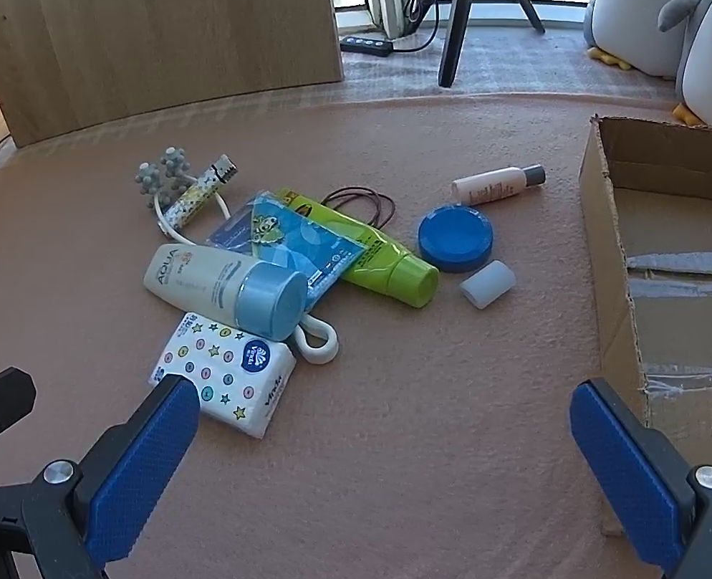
Input: Tell me: point column 544, row 246 or point column 217, row 370, which is nearer the camera?
Output: Point column 217, row 370
Input: Let me know the depth of point column 471, row 506.
Output: 20.2 cm
Input: Looking at this photo, is point column 169, row 524 or point column 82, row 223 farther from where the picture was taken?
Output: Point column 82, row 223
Input: In this picture, how far from the camera is point column 66, row 53?
Output: 42.6 cm
Input: At what distance from the camera does point column 453, row 134 appear?
Output: 36.0 cm
